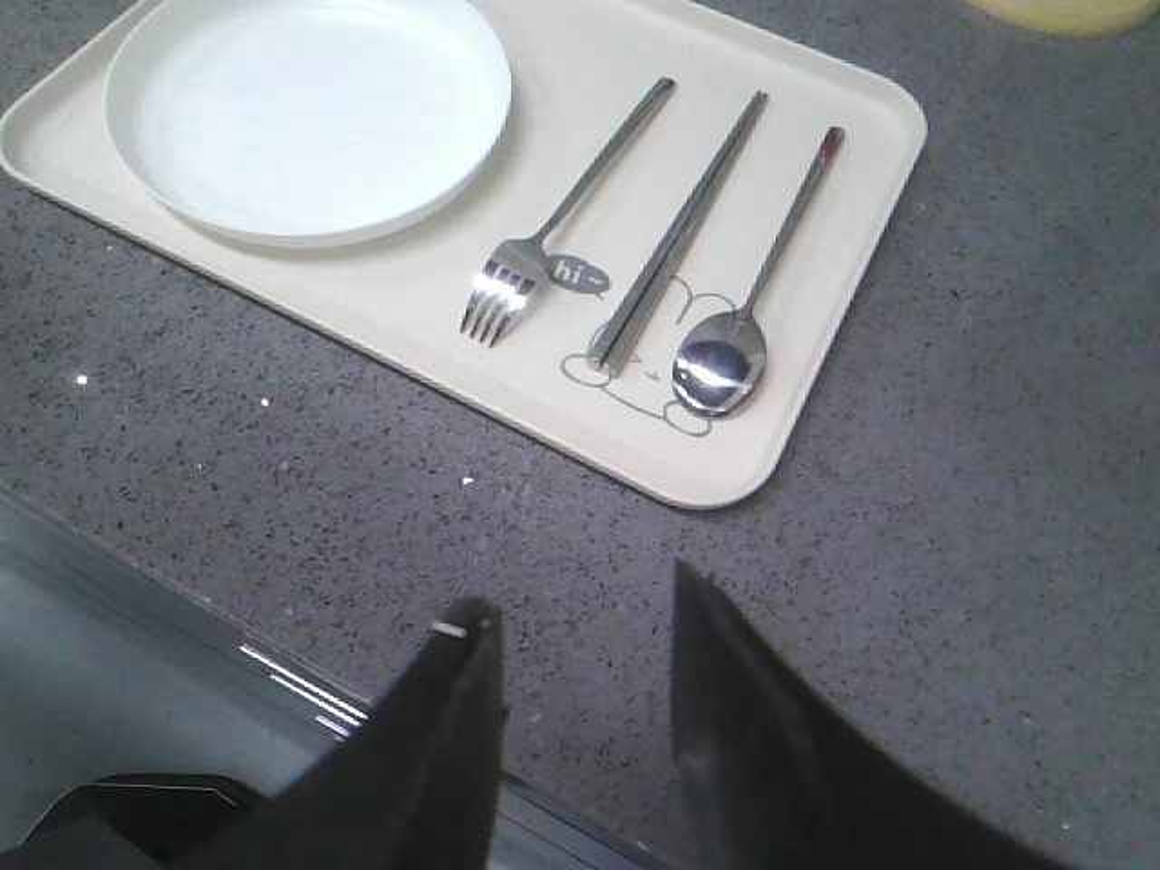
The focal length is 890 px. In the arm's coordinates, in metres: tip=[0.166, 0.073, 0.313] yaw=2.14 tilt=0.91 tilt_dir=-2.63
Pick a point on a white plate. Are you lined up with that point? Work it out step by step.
White plate: pixel (283, 122)
Spot straight below the gripper: (552, 842)
Gap right in the image ≈ -0.127 m
Gap up in the image ≈ 0.307 m
Image right, in the arm's axes = (cos(yaw), sin(yaw)) = (cos(2.14), sin(2.14)) = (-0.539, 0.842)
Image up, in the arm's axes = (-sin(yaw), cos(yaw)) = (-0.842, -0.539)
Move = gap right × image right + gap up × image up = -0.127 × (-0.539, 0.842) + 0.307 × (-0.842, -0.539) = (-0.190, -0.272) m
Target = tip + move = (0.166, 0.073) + (-0.190, -0.272) = (-0.024, -0.199) m
Distance to move = √((-0.190)² + (-0.272)²) = 0.332 m
Lined up (within 0.02 m)? 0.332 ≥ 0.02, so no
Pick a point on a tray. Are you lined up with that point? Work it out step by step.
Tray: pixel (388, 298)
Spot straight below the gripper: (552, 842)
Gap right in the image ≈ -0.070 m
Gap up in the image ≈ 0.210 m
Image right, in the arm's axes = (cos(yaw), sin(yaw)) = (cos(2.14), sin(2.14)) = (-0.539, 0.842)
Image up, in the arm's axes = (-sin(yaw), cos(yaw)) = (-0.842, -0.539)
Move = gap right × image right + gap up × image up = -0.070 × (-0.539, 0.842) + 0.210 × (-0.842, -0.539) = (-0.139, -0.172) m
Target = tip + move = (0.166, 0.073) + (-0.139, -0.172) = (0.027, -0.099) m
Distance to move = √((-0.139)² + (-0.172)²) = 0.221 m
Lined up (within 0.02 m)? 0.221 ≥ 0.02, so no
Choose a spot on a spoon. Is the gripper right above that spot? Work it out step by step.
Spoon: pixel (718, 367)
Spot straight below the gripper: (552, 842)
Gap right in the image ≈ 0.069 m
Gap up in the image ≈ 0.176 m
Image right, in the arm's axes = (cos(yaw), sin(yaw)) = (cos(2.14), sin(2.14)) = (-0.539, 0.842)
Image up, in the arm's axes = (-sin(yaw), cos(yaw)) = (-0.842, -0.539)
Move = gap right × image right + gap up × image up = 0.069 × (-0.539, 0.842) + 0.176 × (-0.842, -0.539) = (-0.185, -0.037) m
Target = tip + move = (0.166, 0.073) + (-0.185, -0.037) = (-0.019, 0.036) m
Distance to move = √((-0.185)² + (-0.037)²) = 0.189 m
Lined up (within 0.02 m)? 0.189 ≥ 0.02, so no
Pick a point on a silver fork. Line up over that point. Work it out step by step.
Silver fork: pixel (513, 270)
Spot straight below the gripper: (552, 842)
Gap right in the image ≈ -0.017 m
Gap up in the image ≈ 0.216 m
Image right, in the arm's axes = (cos(yaw), sin(yaw)) = (cos(2.14), sin(2.14)) = (-0.539, 0.842)
Image up, in the arm's axes = (-sin(yaw), cos(yaw)) = (-0.842, -0.539)
Move = gap right × image right + gap up × image up = -0.017 × (-0.539, 0.842) + 0.216 × (-0.842, -0.539) = (-0.173, -0.131) m
Target = tip + move = (0.166, 0.073) + (-0.173, -0.131) = (-0.007, -0.058) m
Distance to move = √((-0.173)² + (-0.131)²) = 0.217 m
Lined up before the move (within 0.02 m)? 0.217 ≥ 0.02, so no
